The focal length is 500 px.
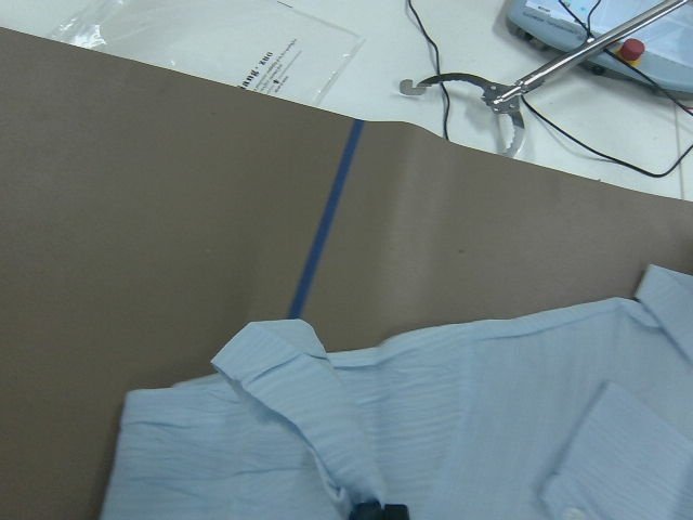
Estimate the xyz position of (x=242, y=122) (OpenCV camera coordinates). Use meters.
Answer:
(-0.084, -0.112, 0.403)

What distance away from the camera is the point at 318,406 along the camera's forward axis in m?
0.19

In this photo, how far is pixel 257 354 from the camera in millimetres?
219

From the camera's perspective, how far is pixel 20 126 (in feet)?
1.21

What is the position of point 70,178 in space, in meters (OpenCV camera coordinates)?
(-0.197, -0.060, 0.358)

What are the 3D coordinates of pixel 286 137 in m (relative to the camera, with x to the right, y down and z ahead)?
(-0.049, -0.101, 0.405)

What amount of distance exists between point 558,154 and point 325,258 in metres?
0.39

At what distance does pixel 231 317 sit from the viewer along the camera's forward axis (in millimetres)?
330

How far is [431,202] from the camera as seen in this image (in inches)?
15.62

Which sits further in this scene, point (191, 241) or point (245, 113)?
point (245, 113)

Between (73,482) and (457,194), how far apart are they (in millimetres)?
324

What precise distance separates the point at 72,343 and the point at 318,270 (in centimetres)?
16.4

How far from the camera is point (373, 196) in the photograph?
1.278ft

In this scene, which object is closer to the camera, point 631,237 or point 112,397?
point 112,397

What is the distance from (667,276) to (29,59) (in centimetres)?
52.9

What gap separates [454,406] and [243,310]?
148 millimetres

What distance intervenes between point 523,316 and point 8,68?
437 millimetres

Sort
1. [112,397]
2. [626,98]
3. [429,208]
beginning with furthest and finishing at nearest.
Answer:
1. [626,98]
2. [429,208]
3. [112,397]

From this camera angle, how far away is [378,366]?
1.047 feet

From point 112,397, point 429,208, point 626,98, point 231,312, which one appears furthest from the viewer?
point 626,98

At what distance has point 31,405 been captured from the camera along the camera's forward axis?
29.2 centimetres

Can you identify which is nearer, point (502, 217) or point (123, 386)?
point (123, 386)

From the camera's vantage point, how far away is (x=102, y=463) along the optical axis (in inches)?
11.12
